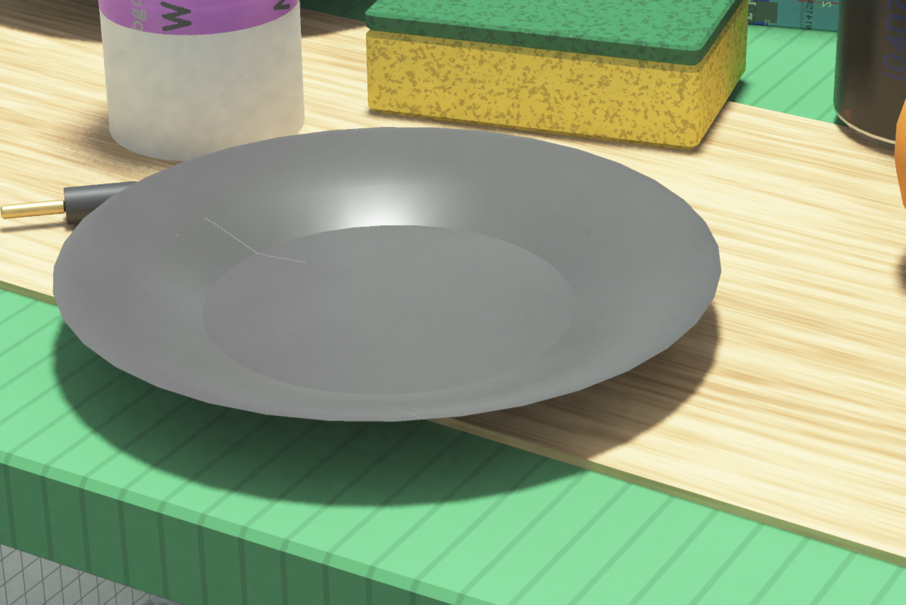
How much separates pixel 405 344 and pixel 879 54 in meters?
0.189

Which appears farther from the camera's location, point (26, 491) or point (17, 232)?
point (17, 232)

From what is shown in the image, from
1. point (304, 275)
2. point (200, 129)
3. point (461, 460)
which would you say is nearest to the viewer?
point (461, 460)

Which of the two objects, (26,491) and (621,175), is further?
(621,175)

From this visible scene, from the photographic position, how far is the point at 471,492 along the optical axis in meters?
0.570

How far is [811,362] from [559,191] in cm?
9.8

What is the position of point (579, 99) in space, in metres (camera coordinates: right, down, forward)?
(0.038, -0.061, 0.739)

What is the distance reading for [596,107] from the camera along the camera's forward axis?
29.07 inches

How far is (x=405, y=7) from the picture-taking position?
75.3 centimetres

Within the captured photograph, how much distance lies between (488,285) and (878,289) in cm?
10.3

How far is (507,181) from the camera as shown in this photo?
689 millimetres

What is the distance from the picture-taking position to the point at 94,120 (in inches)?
30.07

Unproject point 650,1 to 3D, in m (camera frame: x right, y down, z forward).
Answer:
(0.060, -0.092, 0.755)

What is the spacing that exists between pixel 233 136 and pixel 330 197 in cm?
5.7

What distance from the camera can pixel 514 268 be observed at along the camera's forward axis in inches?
25.91

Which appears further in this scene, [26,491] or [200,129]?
[200,129]

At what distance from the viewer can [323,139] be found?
2.310ft

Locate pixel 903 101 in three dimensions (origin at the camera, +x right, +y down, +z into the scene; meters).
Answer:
(0.132, -0.059, 0.722)

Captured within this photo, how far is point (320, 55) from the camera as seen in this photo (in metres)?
0.810

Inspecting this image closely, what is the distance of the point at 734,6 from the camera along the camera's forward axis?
29.84 inches

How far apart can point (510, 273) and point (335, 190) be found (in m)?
0.064

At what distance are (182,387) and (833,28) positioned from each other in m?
0.337

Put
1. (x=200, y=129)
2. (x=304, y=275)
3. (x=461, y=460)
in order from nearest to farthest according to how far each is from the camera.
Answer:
(x=461, y=460), (x=304, y=275), (x=200, y=129)
